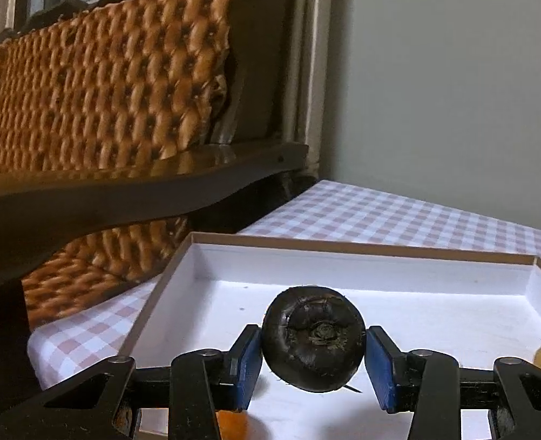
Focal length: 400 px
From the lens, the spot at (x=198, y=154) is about 531 millimeters away.
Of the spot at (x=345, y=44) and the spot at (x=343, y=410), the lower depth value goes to the spot at (x=343, y=410).
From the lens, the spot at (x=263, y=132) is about 648 millimeters away.
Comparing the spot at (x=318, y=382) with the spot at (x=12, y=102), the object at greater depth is the spot at (x=12, y=102).
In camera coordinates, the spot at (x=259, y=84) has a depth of 614 millimeters.
